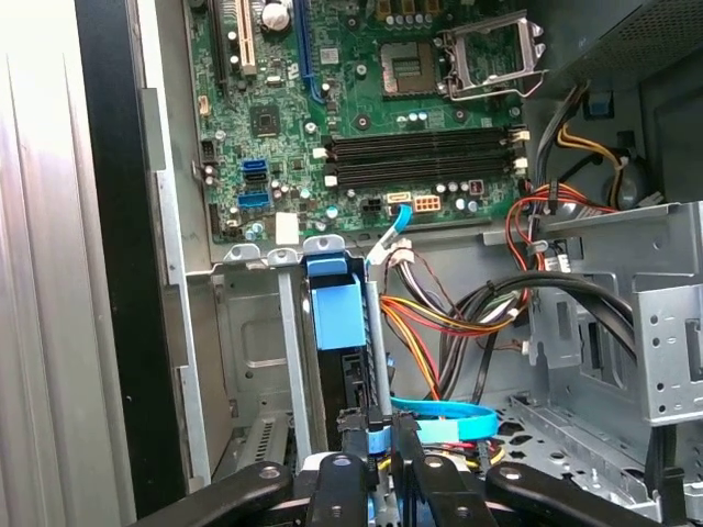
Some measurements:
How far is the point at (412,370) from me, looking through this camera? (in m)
0.340
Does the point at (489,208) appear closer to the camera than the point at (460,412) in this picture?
No.
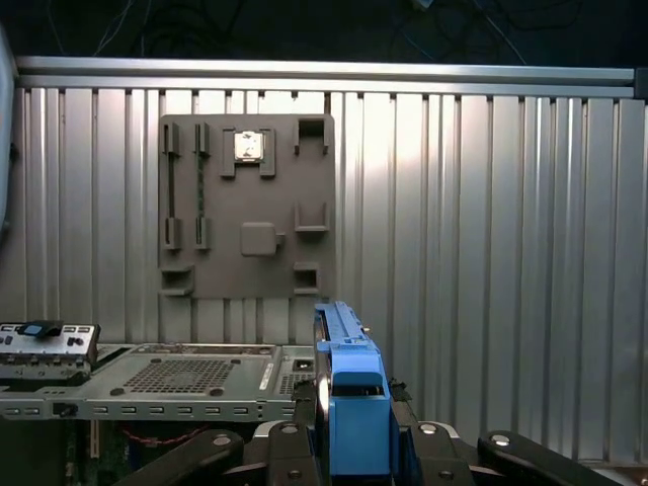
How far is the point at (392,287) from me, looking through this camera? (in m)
0.484
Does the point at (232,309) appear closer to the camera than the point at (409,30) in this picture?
Yes.
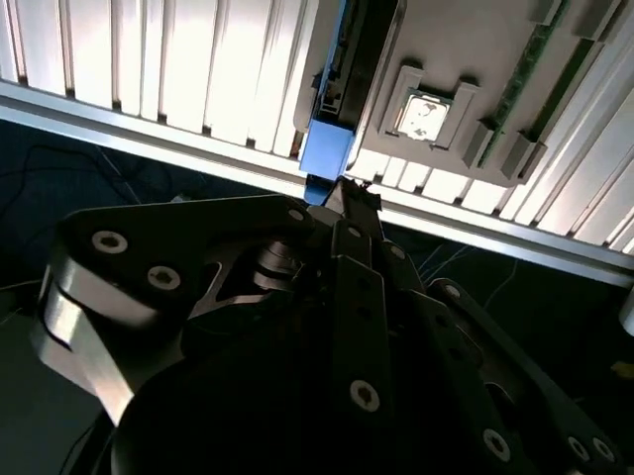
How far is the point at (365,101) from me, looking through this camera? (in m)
0.172
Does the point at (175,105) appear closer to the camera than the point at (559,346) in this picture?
Yes.
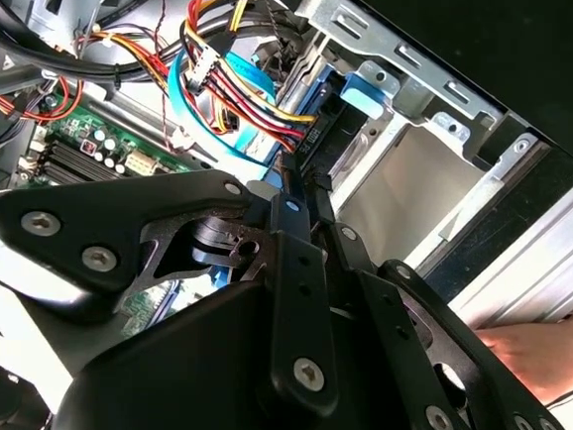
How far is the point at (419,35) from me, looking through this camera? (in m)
0.125
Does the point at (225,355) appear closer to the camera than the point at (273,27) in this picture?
Yes.
